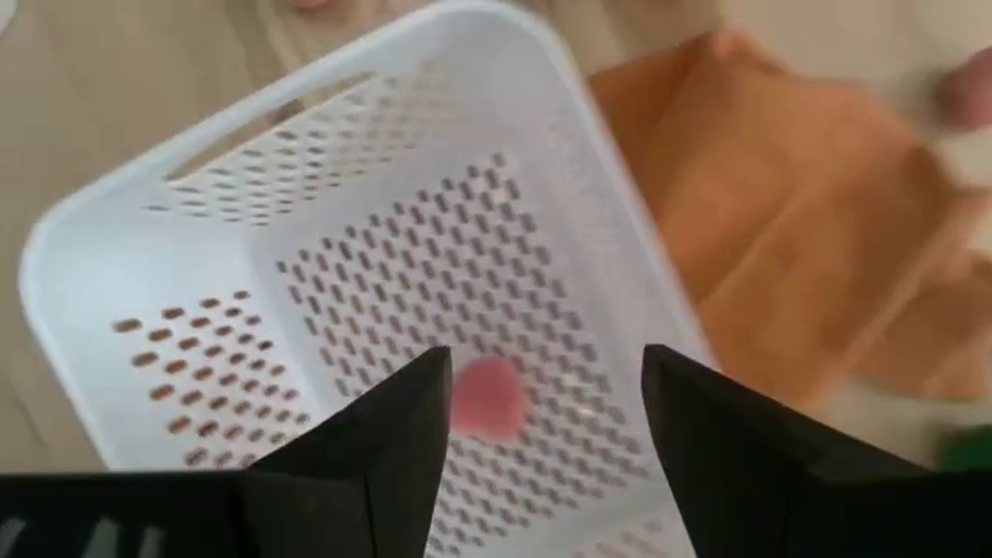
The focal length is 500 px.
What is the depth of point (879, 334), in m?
0.191
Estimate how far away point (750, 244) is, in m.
0.193
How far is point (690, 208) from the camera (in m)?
0.183
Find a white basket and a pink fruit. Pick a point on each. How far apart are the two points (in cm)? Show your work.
White basket: pixel (422, 222), depth ≈ 20.4 cm
Pink fruit: pixel (490, 403), depth ≈ 19.2 cm
Offset in the image plane ≈ 7.6 cm
Depth offset = 20.4 − 19.2 = 1.2 cm
Straight-line distance = √(offset in the image plane² + depth offset²) = √(7.6² + 1.2²) = 7.7 cm
